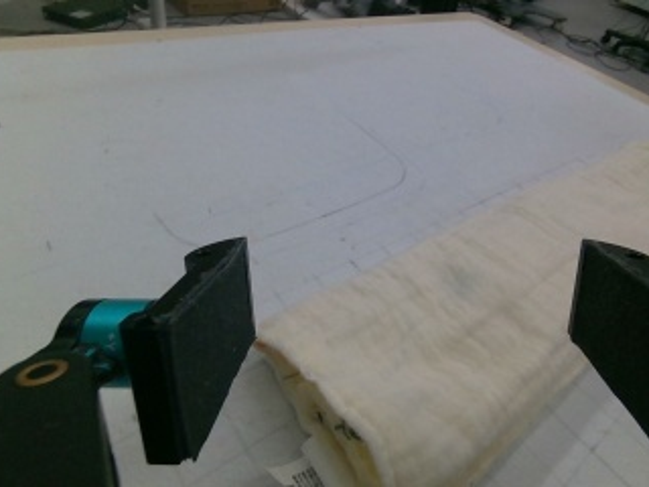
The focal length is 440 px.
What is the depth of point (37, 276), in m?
0.17
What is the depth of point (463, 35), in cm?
50.2
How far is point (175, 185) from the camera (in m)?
0.22
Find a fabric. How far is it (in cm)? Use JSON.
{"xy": [424, 358], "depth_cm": 14.6}
